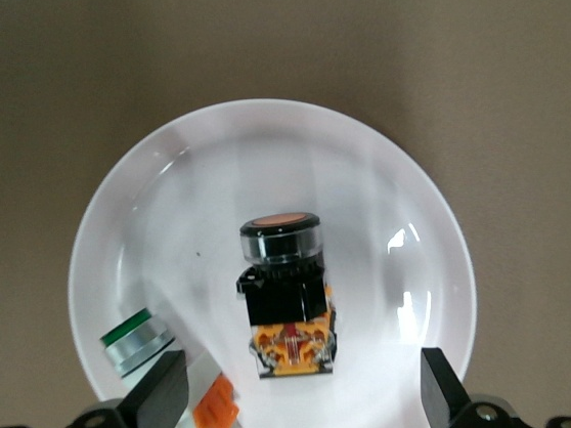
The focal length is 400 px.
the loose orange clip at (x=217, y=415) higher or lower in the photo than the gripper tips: lower
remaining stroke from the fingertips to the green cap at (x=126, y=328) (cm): 0.9
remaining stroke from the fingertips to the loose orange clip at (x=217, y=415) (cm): 0.9
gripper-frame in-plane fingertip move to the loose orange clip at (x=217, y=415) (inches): 1.6 to the left, 1.3 down
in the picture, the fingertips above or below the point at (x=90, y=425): above
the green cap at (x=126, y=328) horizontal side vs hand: left
